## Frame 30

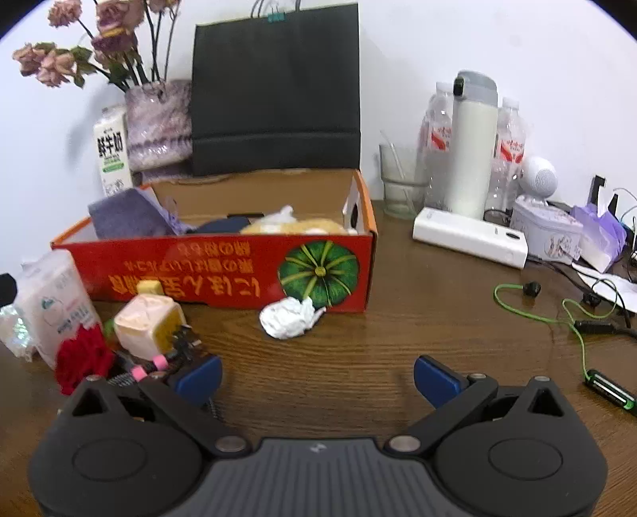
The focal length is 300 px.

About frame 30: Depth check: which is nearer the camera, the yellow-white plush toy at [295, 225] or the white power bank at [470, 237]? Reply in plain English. The yellow-white plush toy is closer.
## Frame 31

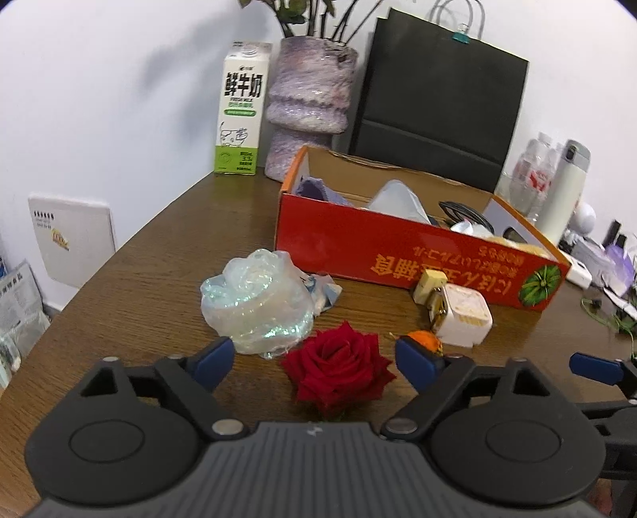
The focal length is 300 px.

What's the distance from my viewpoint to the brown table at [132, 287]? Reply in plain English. It's roughly 0.214 m from the lens.
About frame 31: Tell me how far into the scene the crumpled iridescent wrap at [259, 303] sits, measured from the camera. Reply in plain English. I'd estimate 0.157 m.
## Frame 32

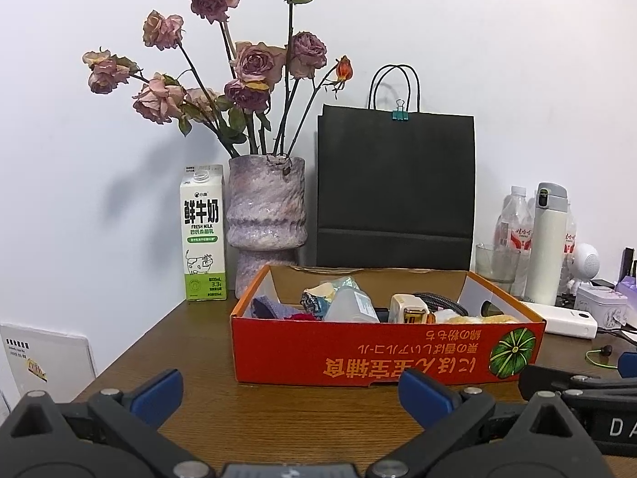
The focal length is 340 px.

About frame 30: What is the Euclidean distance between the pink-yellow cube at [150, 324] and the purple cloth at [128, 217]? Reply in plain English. That's roughly 0.179 m.
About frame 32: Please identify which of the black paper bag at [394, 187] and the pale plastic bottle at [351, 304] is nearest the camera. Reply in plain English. Pretty sure it's the pale plastic bottle.
